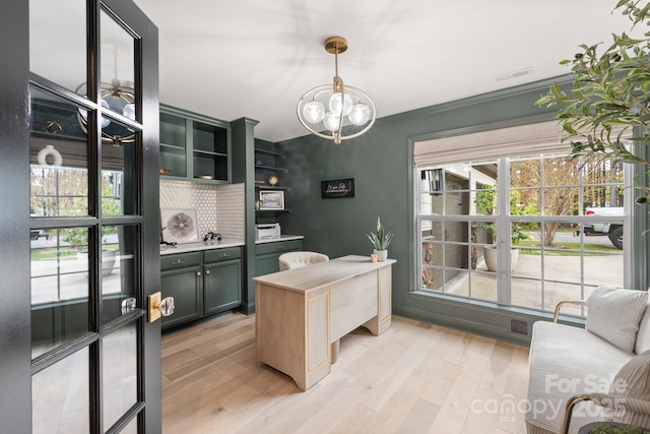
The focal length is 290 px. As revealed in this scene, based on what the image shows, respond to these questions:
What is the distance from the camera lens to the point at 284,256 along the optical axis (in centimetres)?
330

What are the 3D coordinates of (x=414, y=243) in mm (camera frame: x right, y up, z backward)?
(1068, -314, -3449)

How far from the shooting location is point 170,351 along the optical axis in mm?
2713

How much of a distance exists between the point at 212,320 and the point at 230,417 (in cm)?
178

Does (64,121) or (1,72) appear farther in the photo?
(64,121)

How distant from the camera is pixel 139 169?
1037mm

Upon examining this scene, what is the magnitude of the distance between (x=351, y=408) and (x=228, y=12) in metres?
2.62

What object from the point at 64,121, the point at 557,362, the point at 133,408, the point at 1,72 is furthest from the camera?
the point at 557,362

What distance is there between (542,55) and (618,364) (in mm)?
2132

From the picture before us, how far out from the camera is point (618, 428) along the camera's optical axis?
88 centimetres

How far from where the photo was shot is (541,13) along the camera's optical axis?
5.78 feet

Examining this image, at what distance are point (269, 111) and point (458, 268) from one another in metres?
2.85

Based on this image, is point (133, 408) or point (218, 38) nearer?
point (133, 408)

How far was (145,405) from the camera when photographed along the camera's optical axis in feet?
3.48

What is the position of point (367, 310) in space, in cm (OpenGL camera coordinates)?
(42, -92, -286)

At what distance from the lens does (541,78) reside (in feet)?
8.43

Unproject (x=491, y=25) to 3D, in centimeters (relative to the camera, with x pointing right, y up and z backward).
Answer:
(107, 124, -188)

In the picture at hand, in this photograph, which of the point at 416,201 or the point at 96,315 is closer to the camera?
the point at 96,315

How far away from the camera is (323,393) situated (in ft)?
6.81

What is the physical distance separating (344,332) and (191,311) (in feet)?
5.79

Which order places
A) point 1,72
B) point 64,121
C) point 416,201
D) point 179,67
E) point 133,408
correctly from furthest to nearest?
point 416,201 > point 179,67 > point 133,408 > point 64,121 > point 1,72

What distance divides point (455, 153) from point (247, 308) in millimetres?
3061

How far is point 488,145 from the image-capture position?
292cm
